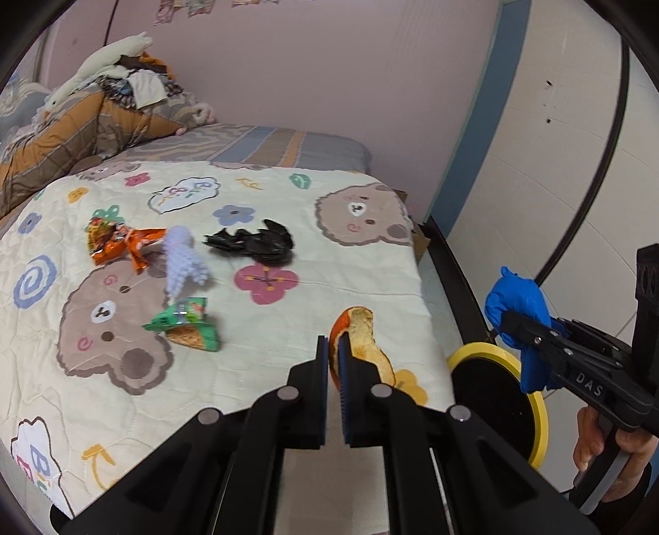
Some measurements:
What distance separates the spot at (475, 213) from the camera in cm?
121.6

What distance separates the spot at (183, 416) from the camera in cm?
16.5

What distance separates the spot at (477, 163) from the camera in cm?
120.9

What distance separates the spot at (275, 230) from the camera in cm?
34.2

What distance separates the spot at (410, 137) from the camera in cm?
147.6

What distance separates the spot at (178, 363) from the camera in cm?
20.5

